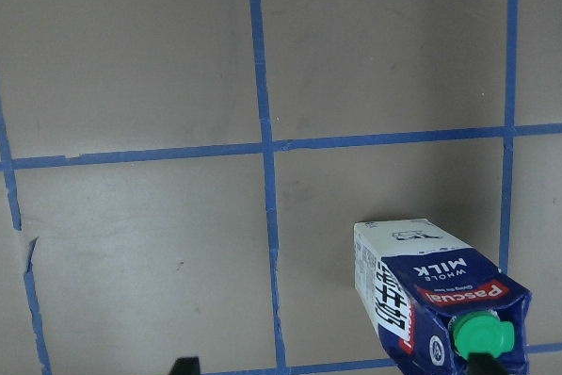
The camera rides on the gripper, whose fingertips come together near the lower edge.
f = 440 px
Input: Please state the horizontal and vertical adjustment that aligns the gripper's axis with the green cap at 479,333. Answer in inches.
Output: Go 3.7 in right and 1.1 in down.
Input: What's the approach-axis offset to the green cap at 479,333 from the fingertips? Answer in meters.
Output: 0.095 m.
